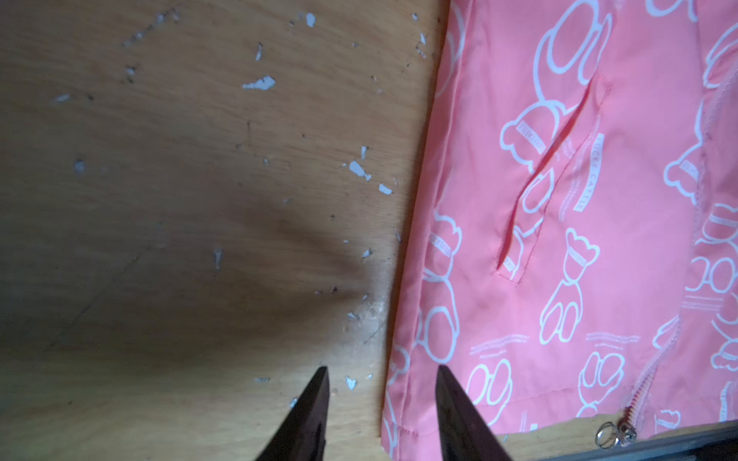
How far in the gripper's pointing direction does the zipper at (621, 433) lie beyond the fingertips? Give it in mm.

~53 mm.

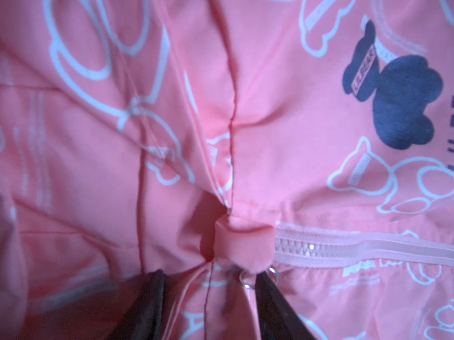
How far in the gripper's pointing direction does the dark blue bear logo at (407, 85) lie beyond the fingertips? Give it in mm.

~48 mm.

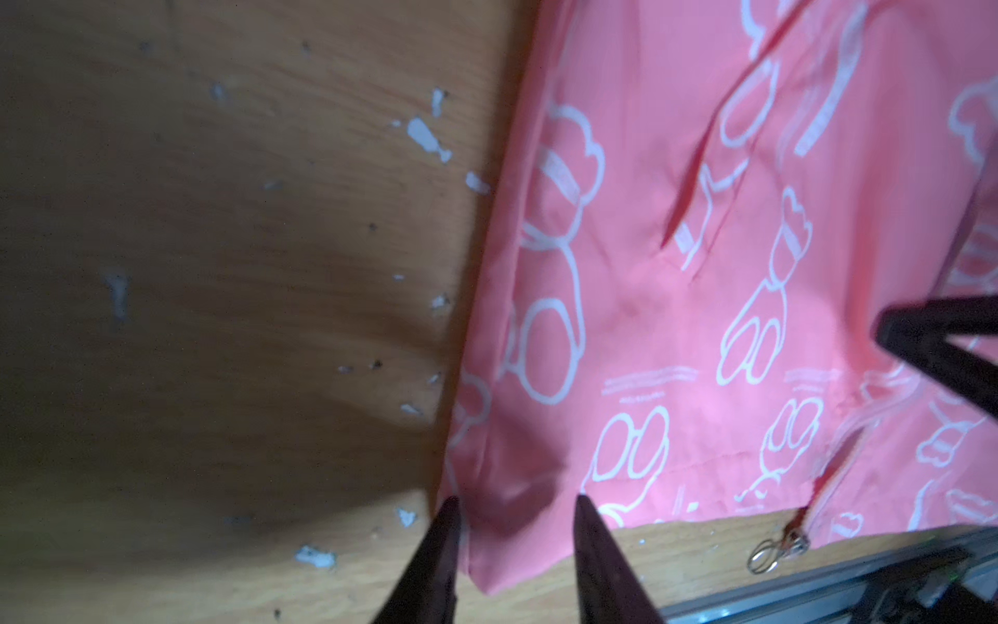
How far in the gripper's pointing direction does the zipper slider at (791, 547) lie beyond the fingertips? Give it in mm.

~62 mm.

